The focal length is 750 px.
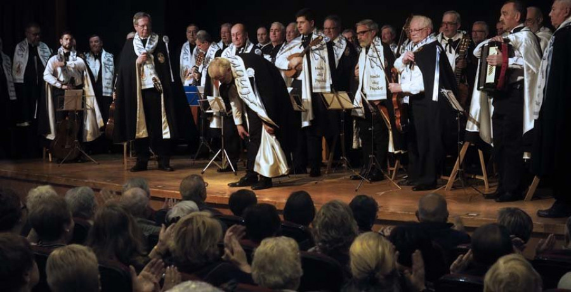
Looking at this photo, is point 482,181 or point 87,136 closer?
point 482,181

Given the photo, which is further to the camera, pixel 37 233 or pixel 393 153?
pixel 393 153

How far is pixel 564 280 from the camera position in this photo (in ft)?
11.4

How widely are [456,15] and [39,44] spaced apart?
7.10 m

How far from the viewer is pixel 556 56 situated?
622 centimetres

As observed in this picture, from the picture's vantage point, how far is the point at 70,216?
4.15 meters

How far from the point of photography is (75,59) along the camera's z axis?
11422mm

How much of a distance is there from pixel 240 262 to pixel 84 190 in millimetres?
1751

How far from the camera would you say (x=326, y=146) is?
10.9m

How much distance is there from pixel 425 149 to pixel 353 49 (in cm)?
230

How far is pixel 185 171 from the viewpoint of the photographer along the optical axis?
998cm

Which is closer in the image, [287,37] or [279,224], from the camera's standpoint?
[279,224]

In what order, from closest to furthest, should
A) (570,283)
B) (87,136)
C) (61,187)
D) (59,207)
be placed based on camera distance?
(570,283), (59,207), (61,187), (87,136)

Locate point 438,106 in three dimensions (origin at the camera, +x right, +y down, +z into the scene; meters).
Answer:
(1.59, -0.41, 7.82)

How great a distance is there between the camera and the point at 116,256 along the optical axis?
12.6 feet

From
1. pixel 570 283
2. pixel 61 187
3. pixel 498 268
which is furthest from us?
pixel 61 187

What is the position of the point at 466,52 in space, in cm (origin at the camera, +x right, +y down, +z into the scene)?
(209, -108, 870)

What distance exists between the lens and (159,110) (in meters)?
9.78

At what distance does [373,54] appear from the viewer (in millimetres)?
8594

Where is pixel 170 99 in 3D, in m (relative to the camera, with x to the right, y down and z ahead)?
(-1.48, -0.60, 9.76)

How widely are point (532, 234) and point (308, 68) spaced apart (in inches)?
160

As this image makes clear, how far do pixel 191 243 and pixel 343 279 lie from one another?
2.49 ft

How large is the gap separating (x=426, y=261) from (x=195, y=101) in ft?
24.7
